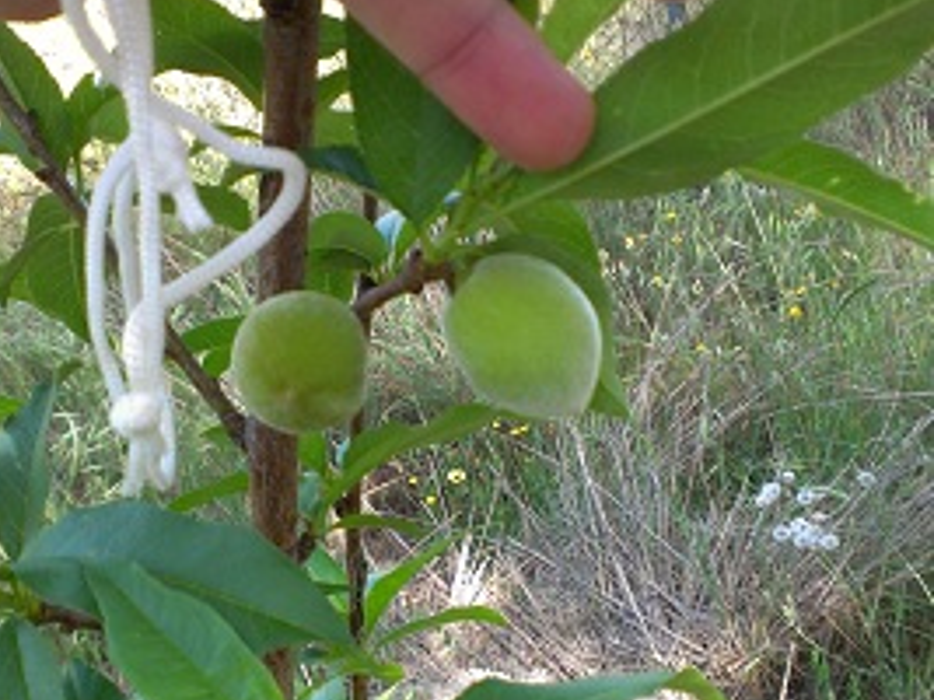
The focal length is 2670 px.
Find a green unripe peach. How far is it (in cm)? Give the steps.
Position in the image: (526, 337)
Opposite edges: (477, 264), (578, 411)
Span in the image = √((578 - 477)² + (411 - 264)²) = 178 px
True span ≈ 3.4 cm
Distance from the camera = focal length × true span / span in the image = 2670 × 3.4 / 178 = 51.0 cm
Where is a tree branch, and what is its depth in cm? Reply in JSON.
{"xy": [71, 197], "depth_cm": 58.5}
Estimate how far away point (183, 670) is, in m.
0.485
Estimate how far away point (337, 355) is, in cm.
52.2
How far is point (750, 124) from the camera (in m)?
0.467
